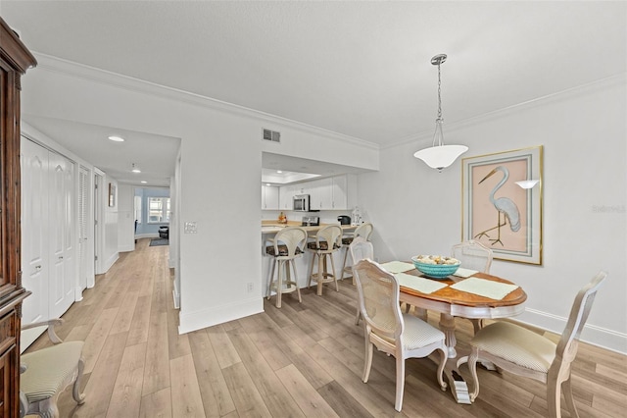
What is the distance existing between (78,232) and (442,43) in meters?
5.06

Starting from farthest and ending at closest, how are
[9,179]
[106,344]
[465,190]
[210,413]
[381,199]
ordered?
[381,199] > [465,190] > [106,344] > [210,413] > [9,179]

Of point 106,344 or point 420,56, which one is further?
point 106,344

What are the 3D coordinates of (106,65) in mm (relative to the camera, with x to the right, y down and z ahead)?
(-1767, -1224, 2047)

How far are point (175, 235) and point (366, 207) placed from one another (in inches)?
150

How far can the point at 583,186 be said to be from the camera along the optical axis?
2.50 meters

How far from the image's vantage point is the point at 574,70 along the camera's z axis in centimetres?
218

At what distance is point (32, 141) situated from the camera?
234 cm

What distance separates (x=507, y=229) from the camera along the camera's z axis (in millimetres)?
3006

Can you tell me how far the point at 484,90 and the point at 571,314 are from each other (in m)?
2.23

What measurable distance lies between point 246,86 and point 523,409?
345 cm

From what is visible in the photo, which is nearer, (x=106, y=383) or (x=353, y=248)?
(x=106, y=383)

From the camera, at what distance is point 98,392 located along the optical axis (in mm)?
1769

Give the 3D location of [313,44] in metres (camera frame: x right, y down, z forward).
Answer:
(0.00, -1.25, 1.83)

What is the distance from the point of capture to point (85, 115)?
2.14 m

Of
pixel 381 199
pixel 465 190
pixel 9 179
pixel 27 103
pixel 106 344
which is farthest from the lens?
pixel 381 199

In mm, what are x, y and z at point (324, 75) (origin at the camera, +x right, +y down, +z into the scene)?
(105, -1251, 2246)

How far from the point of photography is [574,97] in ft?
8.34

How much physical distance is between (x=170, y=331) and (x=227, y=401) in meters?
1.37

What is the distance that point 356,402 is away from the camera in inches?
66.9

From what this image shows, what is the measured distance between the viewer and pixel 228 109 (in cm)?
285

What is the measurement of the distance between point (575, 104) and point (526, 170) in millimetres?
756

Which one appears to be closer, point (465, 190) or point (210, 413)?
point (210, 413)
